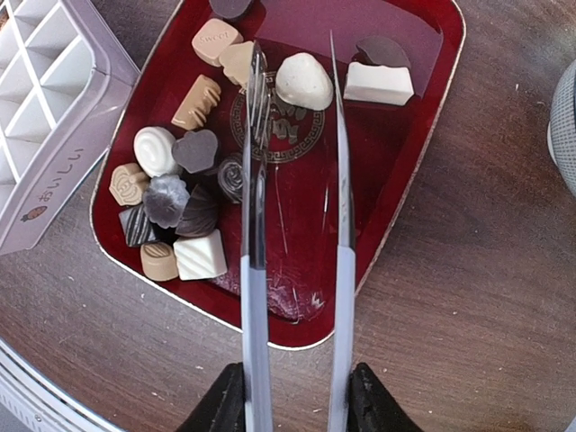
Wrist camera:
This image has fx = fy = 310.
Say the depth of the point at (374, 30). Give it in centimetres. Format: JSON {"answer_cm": 16.3}
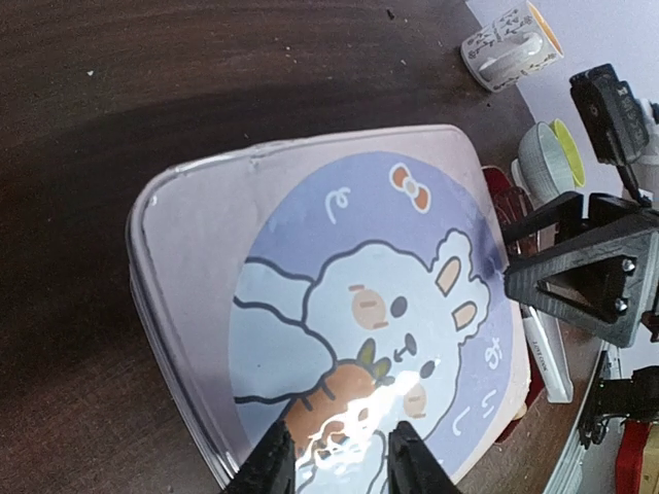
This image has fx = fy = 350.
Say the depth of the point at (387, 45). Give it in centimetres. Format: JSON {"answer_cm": 30.2}
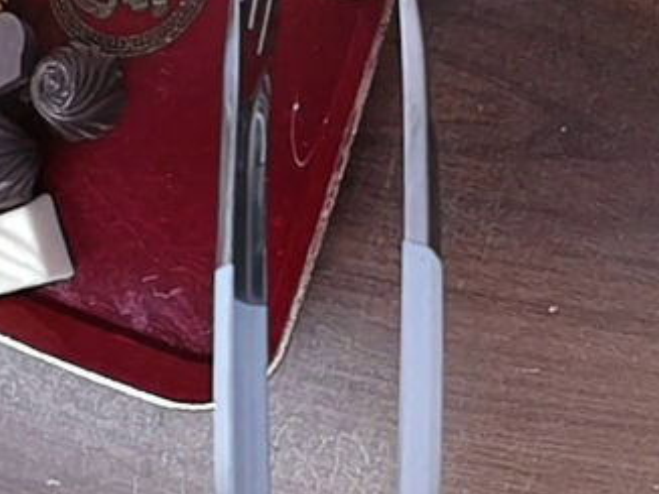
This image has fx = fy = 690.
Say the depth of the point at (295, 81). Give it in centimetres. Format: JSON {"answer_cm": 19.7}
